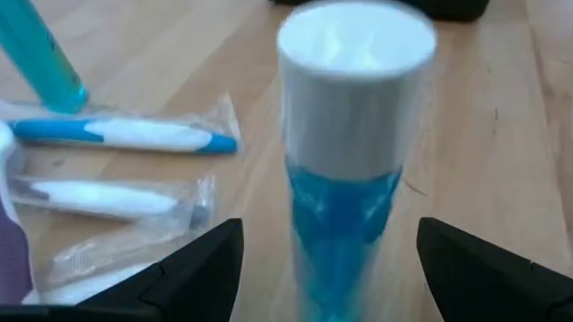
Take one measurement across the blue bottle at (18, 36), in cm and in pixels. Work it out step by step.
True span: about 2.1 cm
Edges: (4, 48), (41, 19)
Apparent span = sqrt((41 - 4)^2 + (48 - 19)^2) = 47 px
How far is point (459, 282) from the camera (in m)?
0.08
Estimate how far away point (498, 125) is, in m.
0.17
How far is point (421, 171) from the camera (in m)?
0.15
